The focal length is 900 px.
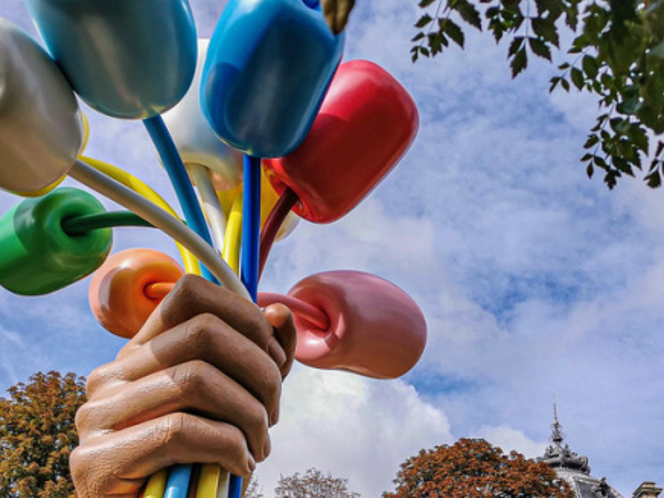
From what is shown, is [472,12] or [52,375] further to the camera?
[52,375]

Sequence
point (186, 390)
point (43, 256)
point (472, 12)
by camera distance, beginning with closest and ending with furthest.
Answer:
point (472, 12) < point (186, 390) < point (43, 256)

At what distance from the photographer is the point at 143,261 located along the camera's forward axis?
5551 millimetres

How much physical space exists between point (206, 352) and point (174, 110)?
2.02 metres

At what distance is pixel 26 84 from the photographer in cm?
386

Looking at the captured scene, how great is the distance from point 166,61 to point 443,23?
4.30ft

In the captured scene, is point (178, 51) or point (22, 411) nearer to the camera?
point (178, 51)

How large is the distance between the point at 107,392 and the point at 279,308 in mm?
1000

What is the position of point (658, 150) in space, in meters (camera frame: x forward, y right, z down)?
(3.60, 1.30, -0.39)

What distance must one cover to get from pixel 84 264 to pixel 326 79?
1799mm

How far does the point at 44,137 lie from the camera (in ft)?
12.9

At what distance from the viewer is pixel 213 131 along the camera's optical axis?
208 inches

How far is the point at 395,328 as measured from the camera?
558cm

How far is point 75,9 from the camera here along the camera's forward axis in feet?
12.9

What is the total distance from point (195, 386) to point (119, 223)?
1.41m

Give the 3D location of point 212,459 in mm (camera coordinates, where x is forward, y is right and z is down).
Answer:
(4000, -540, 949)

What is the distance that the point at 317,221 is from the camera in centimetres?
564

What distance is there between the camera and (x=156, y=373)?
4211mm

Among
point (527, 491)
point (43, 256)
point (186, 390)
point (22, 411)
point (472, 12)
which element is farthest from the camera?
point (527, 491)

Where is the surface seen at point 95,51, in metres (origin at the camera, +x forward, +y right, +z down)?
(4.03, -1.04, -0.86)

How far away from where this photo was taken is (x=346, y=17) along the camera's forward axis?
77.5 inches

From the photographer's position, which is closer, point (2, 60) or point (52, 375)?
point (2, 60)

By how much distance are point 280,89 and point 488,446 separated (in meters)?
21.0
